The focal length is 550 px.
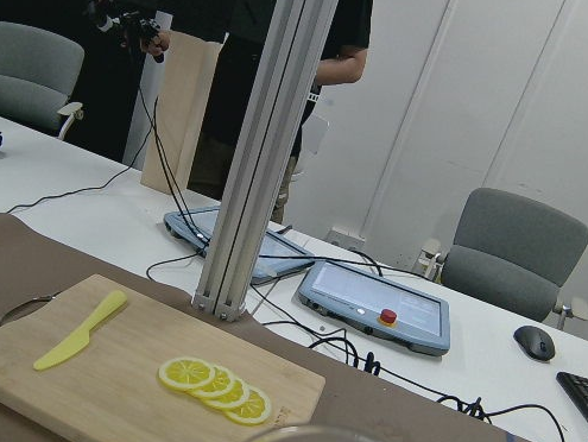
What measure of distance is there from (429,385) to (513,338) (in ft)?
1.26

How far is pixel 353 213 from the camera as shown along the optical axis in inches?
105.35

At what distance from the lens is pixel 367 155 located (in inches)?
101.68

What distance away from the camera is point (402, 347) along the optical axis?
1.03 m

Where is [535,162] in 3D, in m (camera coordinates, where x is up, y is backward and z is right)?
(0.253, -2.429, 1.034)

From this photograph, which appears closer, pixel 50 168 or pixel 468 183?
pixel 50 168

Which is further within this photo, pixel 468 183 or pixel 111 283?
pixel 468 183

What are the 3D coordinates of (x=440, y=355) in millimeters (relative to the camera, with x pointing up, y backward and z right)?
(-251, -1039, 271)

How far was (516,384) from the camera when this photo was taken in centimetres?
103.8

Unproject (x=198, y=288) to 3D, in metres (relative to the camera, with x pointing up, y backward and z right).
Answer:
(-0.089, -0.721, -0.126)

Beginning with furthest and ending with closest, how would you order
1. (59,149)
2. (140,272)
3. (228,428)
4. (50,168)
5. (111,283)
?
(59,149) > (50,168) > (140,272) > (111,283) > (228,428)

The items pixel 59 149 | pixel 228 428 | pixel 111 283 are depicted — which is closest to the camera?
pixel 228 428

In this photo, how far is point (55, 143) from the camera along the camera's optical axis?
1.52m

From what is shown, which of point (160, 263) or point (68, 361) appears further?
point (160, 263)

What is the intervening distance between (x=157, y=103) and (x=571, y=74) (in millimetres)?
1776

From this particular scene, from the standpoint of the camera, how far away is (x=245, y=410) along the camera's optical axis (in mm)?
553

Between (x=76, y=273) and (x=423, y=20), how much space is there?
6.765 ft

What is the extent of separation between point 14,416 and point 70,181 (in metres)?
0.91

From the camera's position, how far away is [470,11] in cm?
231.9

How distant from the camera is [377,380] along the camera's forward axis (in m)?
0.71

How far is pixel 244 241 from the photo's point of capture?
689 mm

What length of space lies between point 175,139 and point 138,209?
21.8 centimetres

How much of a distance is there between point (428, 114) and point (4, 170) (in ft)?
5.90
